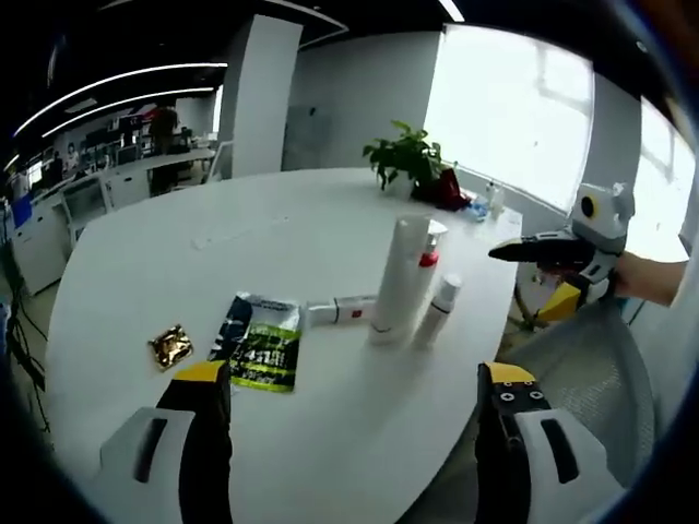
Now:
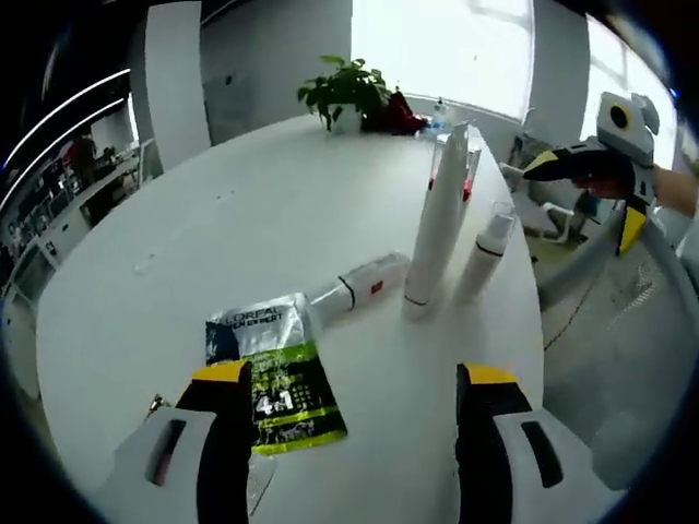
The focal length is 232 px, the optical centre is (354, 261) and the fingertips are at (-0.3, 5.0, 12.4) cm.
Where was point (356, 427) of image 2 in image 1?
[306, 392]
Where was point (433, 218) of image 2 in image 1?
[390, 272]
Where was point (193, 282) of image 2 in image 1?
[236, 268]
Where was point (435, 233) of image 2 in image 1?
[392, 283]
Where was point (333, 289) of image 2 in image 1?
[327, 306]
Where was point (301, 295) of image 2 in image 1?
[306, 302]
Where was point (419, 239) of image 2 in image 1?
[382, 285]
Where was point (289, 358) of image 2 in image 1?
[280, 335]
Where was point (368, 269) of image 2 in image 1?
[355, 299]
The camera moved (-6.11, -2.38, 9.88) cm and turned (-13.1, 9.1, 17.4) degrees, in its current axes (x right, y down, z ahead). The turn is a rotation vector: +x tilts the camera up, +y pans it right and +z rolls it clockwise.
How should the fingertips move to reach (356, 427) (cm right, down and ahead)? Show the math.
In image 1: (306, 392)
Lens distortion: too large to triangulate
Estimated depth ≈ 15.3 cm
Right of the camera ≈ 0.2 cm
Down from the camera ≈ 13.5 cm
Offset = (right, down, depth) - fingertips = (0.2, 13.5, 15.3) - (-0.3, 5.0, 12.4) = (0.5, 8.5, 2.9) cm
Would closing now pinch that exact spot? no
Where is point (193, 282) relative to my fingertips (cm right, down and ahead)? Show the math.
In image 1: (236, 268)
Lens distortion: too large to triangulate
Estimated depth ≈ 26.1 cm
Right of the camera ≈ -22.0 cm
Down from the camera ≈ 2.8 cm
Offset = (right, down, depth) - fingertips = (-22.0, 2.8, 26.1) - (-0.3, 5.0, 12.4) = (-21.7, -2.2, 13.7) cm
Would closing now pinch that exact spot? no
